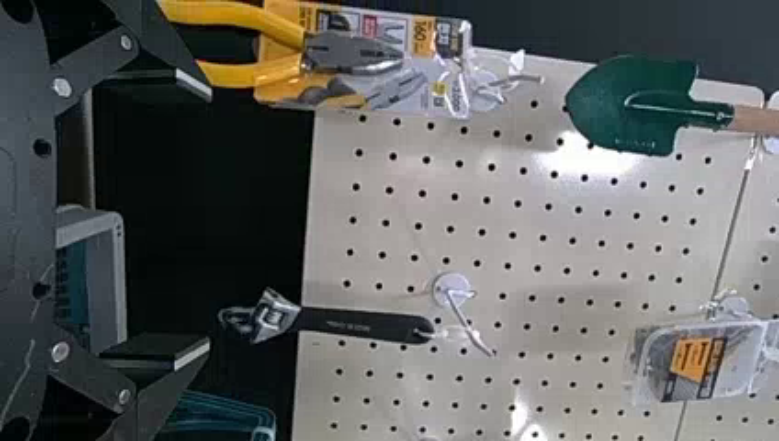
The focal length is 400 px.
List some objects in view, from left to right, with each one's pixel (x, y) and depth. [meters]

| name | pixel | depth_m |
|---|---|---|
| black adjustable wrench | [272, 315] | 0.313 |
| yellow pliers | [327, 52] | 0.240 |
| clear plastic package | [430, 81] | 0.256 |
| white pegboard hook | [452, 289] | 0.358 |
| green garden trowel | [629, 103] | 0.258 |
| clear plastic package | [733, 355] | 0.296 |

